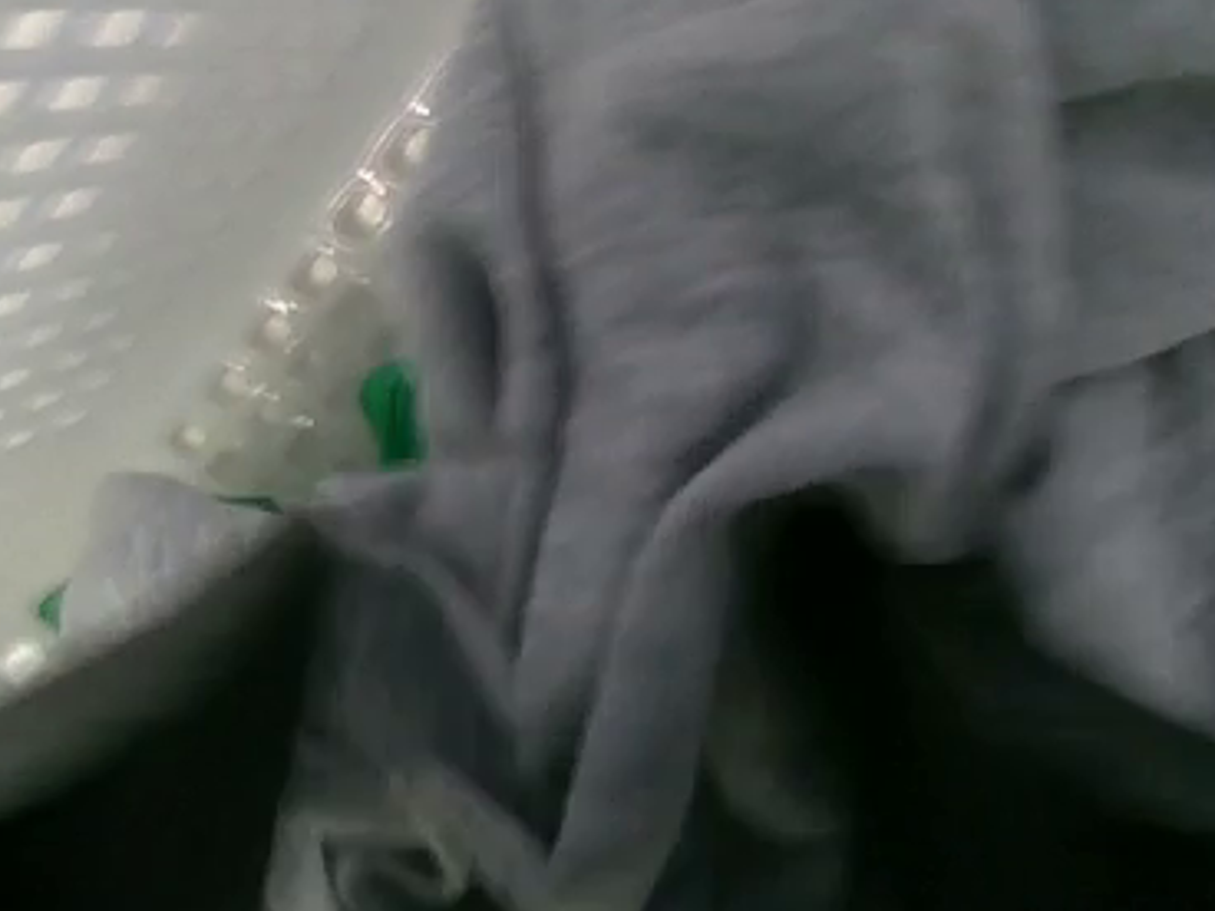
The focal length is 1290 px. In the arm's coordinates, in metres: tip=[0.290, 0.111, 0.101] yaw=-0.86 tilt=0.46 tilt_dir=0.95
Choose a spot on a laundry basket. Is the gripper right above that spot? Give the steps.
Laundry basket: pixel (61, 120)
Spot straight below the gripper: (589, 545)
Offset right in the picture ≈ -0.068 m
Offset up in the picture ≈ 0.043 m
Picture right, in the arm's axes = (cos(yaw), sin(yaw)) = (cos(-0.86), sin(-0.86)) = (0.652, -0.758)
Picture up, in the arm's axes = (-sin(yaw), cos(yaw)) = (0.758, 0.652)
Move = offset right · picture right + offset up · picture up = -0.068 · (0.652, -0.758) + 0.043 · (0.758, 0.652) = (-0.012, 0.080) m
Target = tip + move = (0.290, 0.111) + (-0.012, 0.080) = (0.278, 0.191) m
Length of the move = √((-0.012)² + 0.080²) = 0.081 m
Lined up (within 0.02 m)? 0.081 ≥ 0.02, so no
